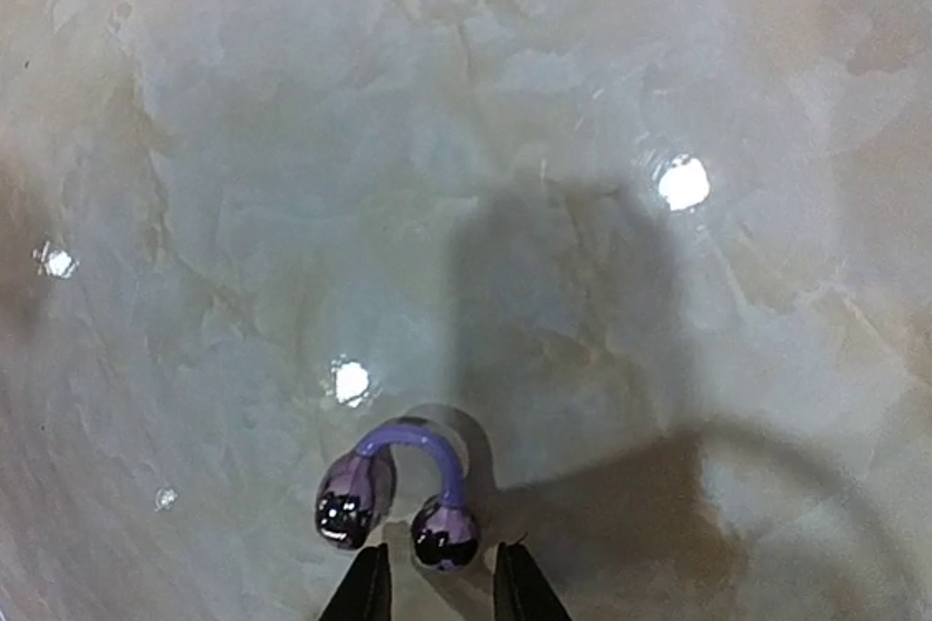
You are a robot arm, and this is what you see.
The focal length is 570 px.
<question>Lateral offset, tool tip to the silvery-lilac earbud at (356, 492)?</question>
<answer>left by 1.4 cm</answer>
